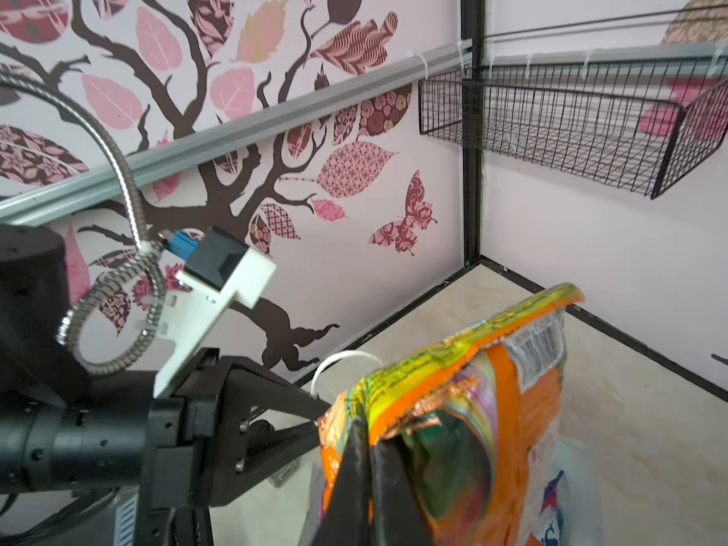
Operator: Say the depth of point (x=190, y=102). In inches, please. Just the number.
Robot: 15.5
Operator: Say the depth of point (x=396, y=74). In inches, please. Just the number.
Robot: 19.0
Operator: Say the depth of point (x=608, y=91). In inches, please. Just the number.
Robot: 16.5
